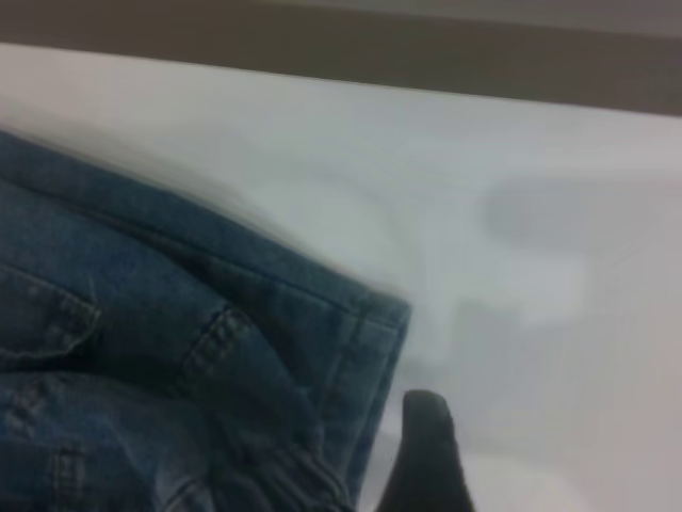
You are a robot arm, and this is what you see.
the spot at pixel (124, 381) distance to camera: 32.8 centimeters
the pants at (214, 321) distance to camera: 32.2 centimeters
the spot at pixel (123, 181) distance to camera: 33.8 centimeters
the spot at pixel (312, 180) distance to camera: 32.6 centimeters
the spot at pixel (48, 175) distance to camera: 34.5 centimeters
